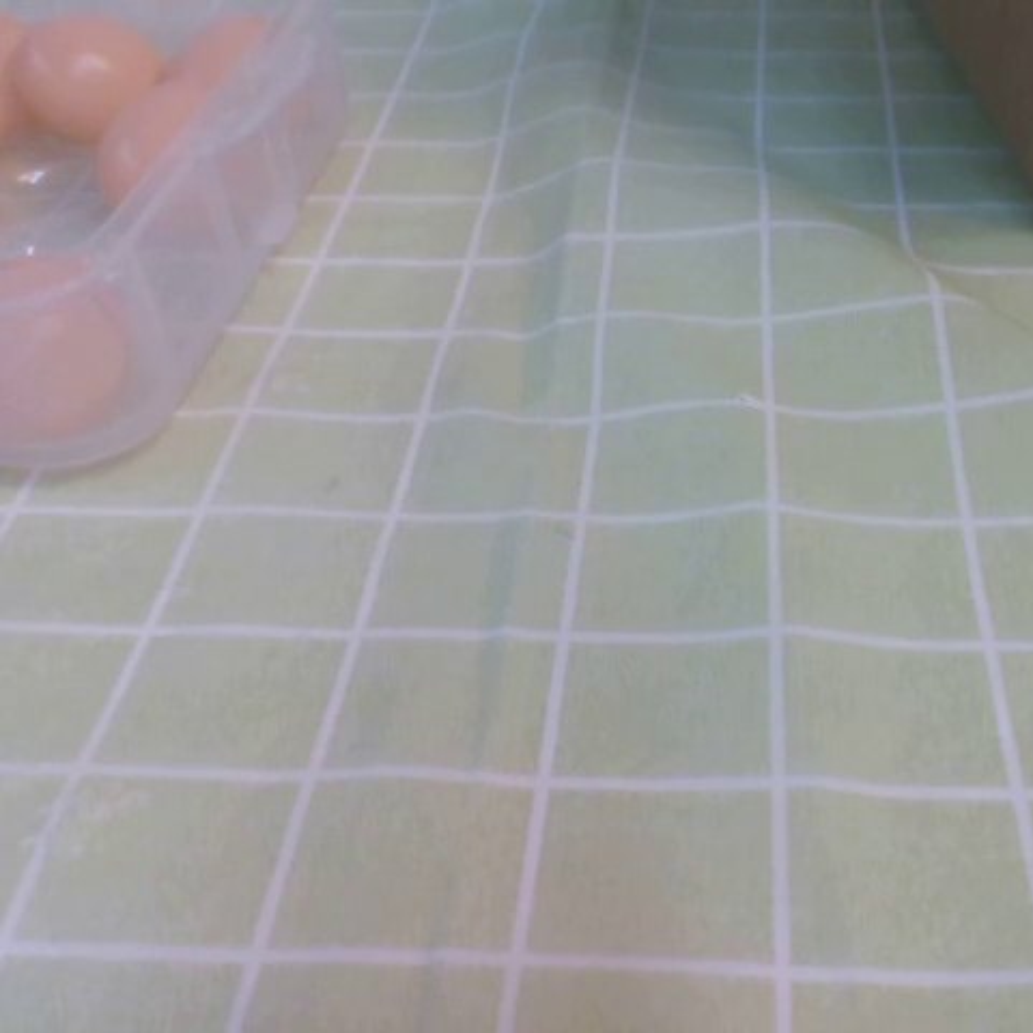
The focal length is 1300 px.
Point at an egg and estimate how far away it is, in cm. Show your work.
Position in the image: (65, 345)
Opposite edges: (64, 257), (64, 437)
Size in the image = 437 − 257 = 180 px
Actual size ≈ 4.5 cm
Distance from the camera = focal length × actual size / size in the image = 1300 × 4.5 / 180 = 32.5 cm
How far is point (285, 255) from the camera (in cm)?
41.7
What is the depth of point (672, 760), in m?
0.267
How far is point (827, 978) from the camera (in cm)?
23.1
